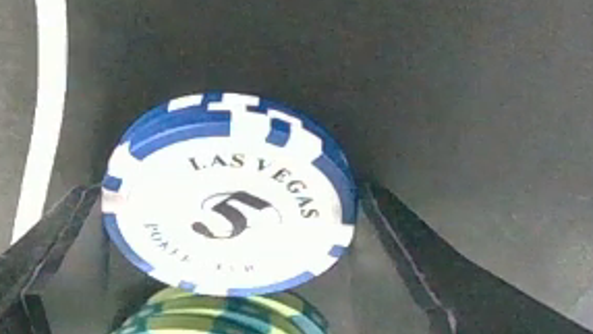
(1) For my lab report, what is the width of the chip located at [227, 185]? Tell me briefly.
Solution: About 3.9 centimetres, judging by the image.
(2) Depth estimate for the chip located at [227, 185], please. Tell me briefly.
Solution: Approximately 13.7 centimetres.
